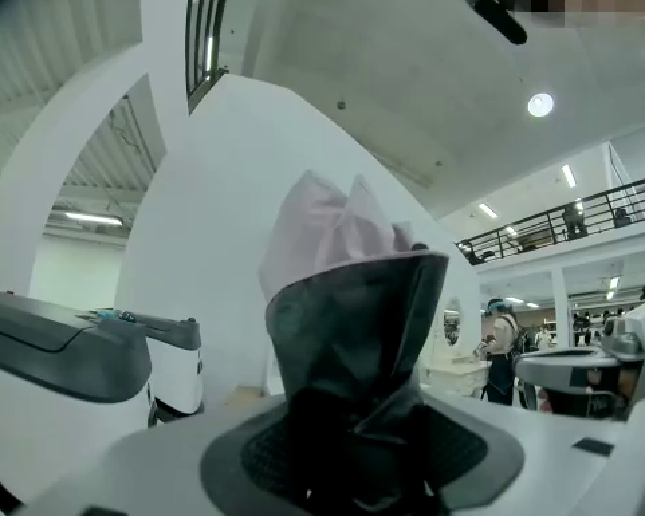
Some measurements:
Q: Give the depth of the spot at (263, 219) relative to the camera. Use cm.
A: Somewhere near 161.3 cm.
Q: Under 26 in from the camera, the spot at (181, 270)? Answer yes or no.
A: No
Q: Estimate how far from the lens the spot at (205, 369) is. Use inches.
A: Approximately 46.4 in.
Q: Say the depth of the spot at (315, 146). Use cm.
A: About 201.5 cm from the camera.
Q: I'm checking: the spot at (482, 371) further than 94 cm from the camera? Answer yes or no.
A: Yes
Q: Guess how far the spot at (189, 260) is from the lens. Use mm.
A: Depth: 1362 mm.
